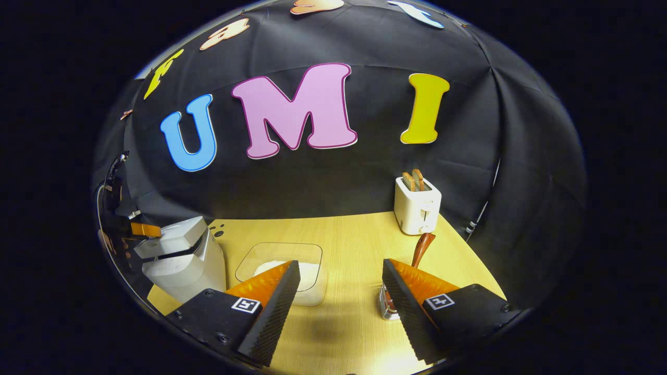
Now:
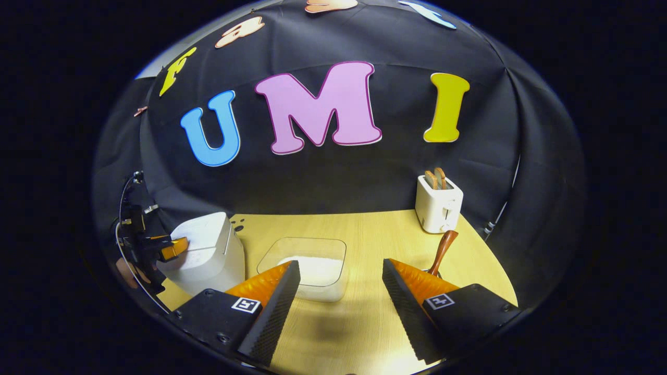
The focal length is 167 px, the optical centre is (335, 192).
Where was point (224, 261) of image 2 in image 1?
[203, 267]
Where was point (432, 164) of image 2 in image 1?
[409, 165]
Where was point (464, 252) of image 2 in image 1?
[446, 253]
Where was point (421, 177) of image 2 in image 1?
[398, 179]
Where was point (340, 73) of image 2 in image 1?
[316, 75]
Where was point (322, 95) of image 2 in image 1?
[298, 98]
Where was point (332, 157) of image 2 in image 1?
[307, 161]
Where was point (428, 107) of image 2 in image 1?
[405, 108]
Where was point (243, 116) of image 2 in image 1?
[219, 120]
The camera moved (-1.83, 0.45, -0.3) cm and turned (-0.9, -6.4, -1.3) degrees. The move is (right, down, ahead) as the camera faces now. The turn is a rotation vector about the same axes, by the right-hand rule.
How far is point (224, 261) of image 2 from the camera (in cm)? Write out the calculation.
Same point in image 1: (203, 267)
Lens distortion: too large to triangulate
Depth by eye ≈ 29.6 cm
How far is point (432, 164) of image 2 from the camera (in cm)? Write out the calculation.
Same point in image 1: (409, 165)
Lens distortion: too large to triangulate
Depth by eye ≈ 54.0 cm
